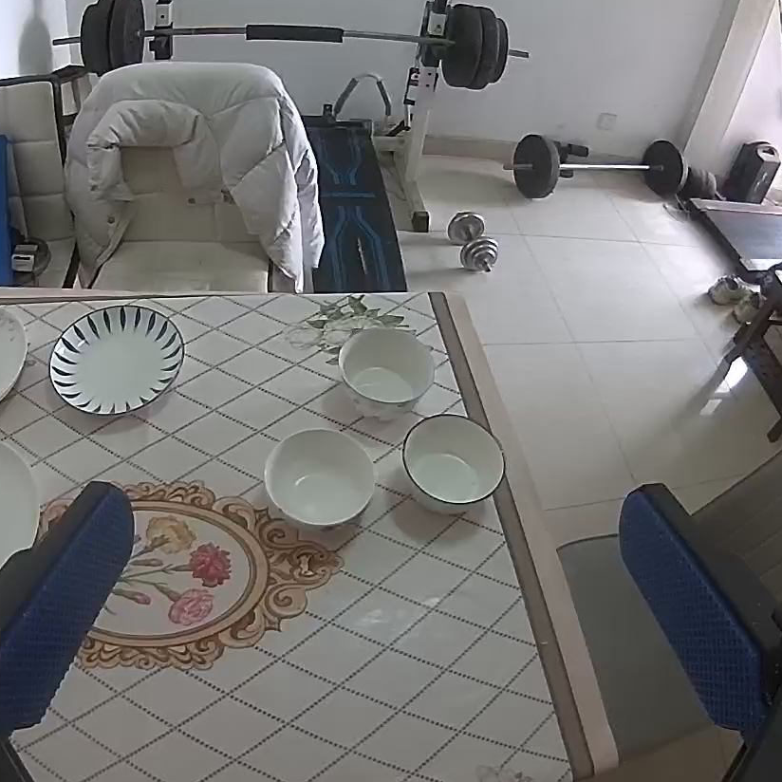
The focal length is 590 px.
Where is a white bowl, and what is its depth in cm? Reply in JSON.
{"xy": [320, 477], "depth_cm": 63.1}
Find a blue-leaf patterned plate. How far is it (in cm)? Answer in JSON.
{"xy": [114, 362], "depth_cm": 70.1}
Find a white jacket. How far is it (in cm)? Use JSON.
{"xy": [230, 121], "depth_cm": 115.2}
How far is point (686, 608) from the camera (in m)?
0.082
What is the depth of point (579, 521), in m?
1.403
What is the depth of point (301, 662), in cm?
48.1
